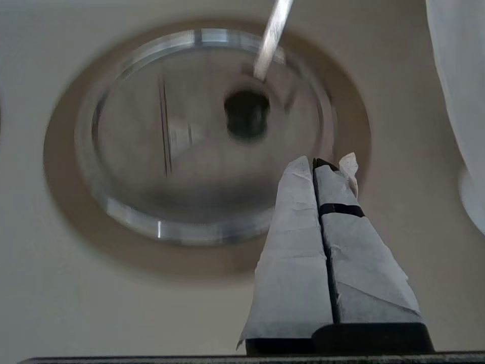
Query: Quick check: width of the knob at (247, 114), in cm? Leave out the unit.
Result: 3.9
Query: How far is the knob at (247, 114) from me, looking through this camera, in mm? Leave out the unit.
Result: 299
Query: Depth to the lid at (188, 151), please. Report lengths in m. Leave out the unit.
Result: 0.306
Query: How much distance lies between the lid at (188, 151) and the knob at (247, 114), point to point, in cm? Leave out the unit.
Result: 6.6
